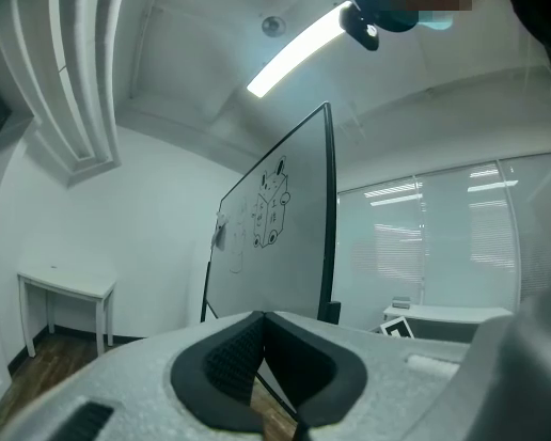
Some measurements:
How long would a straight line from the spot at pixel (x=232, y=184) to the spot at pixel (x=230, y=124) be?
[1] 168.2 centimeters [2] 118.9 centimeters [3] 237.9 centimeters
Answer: [2]
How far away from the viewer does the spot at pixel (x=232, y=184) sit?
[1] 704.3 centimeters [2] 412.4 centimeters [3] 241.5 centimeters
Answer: [3]
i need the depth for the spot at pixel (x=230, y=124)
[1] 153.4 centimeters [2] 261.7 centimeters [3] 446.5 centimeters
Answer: [2]
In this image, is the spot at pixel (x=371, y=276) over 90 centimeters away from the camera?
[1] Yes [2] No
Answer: [1]
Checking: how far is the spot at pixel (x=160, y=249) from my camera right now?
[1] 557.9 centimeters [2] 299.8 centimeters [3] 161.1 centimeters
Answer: [3]
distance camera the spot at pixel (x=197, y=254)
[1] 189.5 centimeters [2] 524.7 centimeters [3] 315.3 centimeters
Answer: [1]
